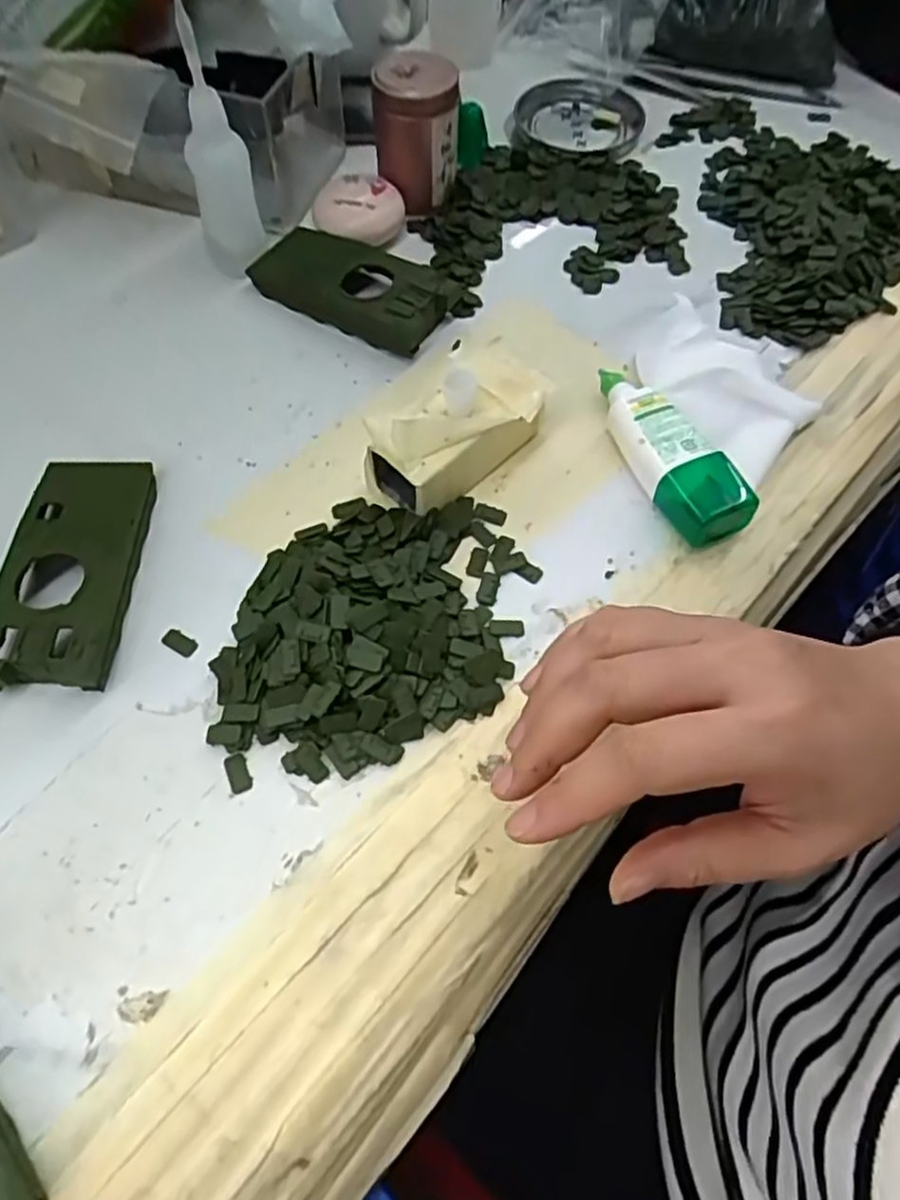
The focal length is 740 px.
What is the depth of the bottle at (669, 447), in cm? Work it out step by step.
Opposite edges: (599, 371), (736, 533)
Actual size ~ 9.3 cm
Size in pixels = sqrt((736 - 599)**2 + (533 - 371)**2) = 212 px
Depth = focal length * actual size / size in pixels = 740 * 9.3 / 212 = 32.5 cm
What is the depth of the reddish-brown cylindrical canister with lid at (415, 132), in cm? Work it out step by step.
Opposite edges: (414, 49), (421, 215)
Actual size ~ 9.0 cm
Size in pixels = sqrt((421 - 414)**2 + (215 - 49)**2) = 166 px
Depth = focal length * actual size / size in pixels = 740 * 9.0 / 166 = 40.1 cm
